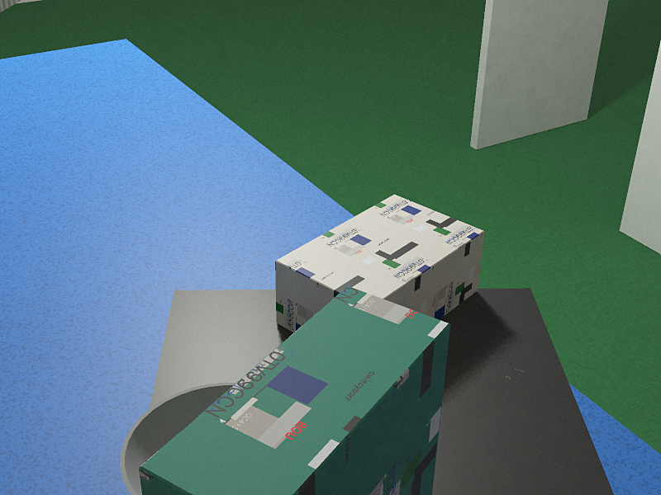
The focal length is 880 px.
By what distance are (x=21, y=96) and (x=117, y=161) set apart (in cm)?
26.1

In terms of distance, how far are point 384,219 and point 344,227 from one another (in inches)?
1.54

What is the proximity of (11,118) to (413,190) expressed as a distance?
194.9 centimetres

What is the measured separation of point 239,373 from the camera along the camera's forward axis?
0.70m

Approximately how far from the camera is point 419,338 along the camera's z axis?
42.2 cm

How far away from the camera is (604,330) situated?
2.30 metres

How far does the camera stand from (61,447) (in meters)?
0.63

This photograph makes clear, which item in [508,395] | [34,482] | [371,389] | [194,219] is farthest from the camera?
[194,219]

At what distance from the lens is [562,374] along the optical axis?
27.81 inches

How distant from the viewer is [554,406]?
0.67 m

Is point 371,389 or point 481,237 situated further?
point 481,237

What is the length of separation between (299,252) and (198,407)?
0.17 m

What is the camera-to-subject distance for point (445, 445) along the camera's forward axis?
2.089ft

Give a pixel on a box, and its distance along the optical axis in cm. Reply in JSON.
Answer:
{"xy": [382, 262], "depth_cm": 72.5}

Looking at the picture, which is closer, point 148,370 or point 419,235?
point 148,370

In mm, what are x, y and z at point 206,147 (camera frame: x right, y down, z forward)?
(-150, -122, 1067)

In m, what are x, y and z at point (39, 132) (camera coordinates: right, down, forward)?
(-0.364, -0.144, 1.096)

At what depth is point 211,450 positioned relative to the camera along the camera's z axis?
0.36m
